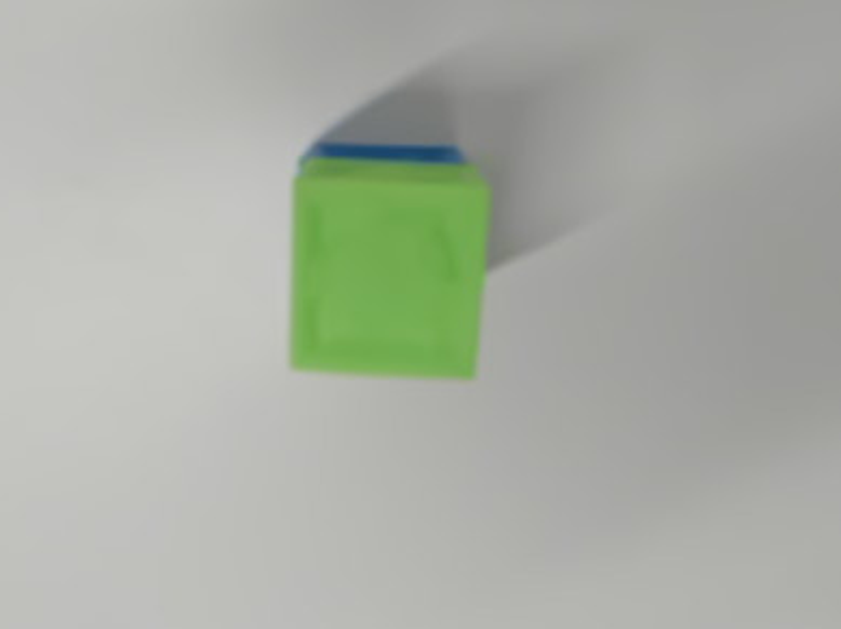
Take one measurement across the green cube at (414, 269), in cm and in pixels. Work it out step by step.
True size ≈ 5.2 cm
Opposite edges: (294, 262), (482, 273)
Size in pixels = √((482 - 294)² + (273 - 262)²) = 188 px
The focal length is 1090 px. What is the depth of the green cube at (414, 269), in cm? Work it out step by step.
Depth = focal length · true size / size in pixels = 1090 · 5.2 / 188 = 30.1 cm
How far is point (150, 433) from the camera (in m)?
0.43
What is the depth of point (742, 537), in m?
0.44
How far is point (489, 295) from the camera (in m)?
0.41
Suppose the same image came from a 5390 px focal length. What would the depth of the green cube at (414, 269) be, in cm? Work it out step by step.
Depth = focal length · true size / size in pixels = 5390 · 5.2 / 188 = 149.1 cm
